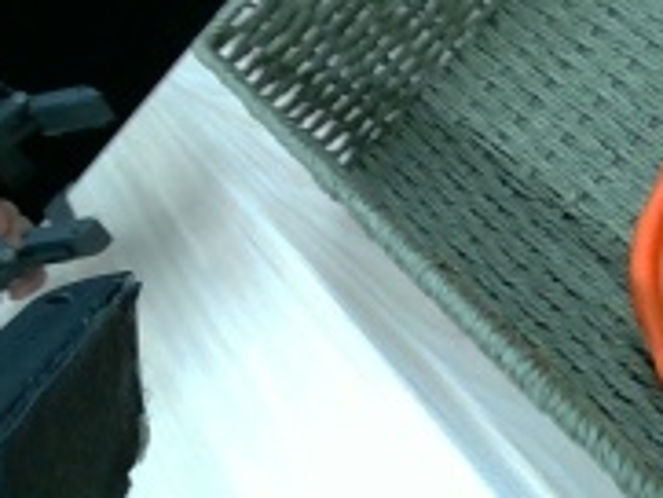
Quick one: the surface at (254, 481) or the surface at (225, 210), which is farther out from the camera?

The surface at (225, 210)

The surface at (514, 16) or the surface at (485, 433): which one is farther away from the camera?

The surface at (514, 16)

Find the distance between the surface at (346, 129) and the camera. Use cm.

About 40.2 centimeters

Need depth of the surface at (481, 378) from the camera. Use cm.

About 32.6 centimeters

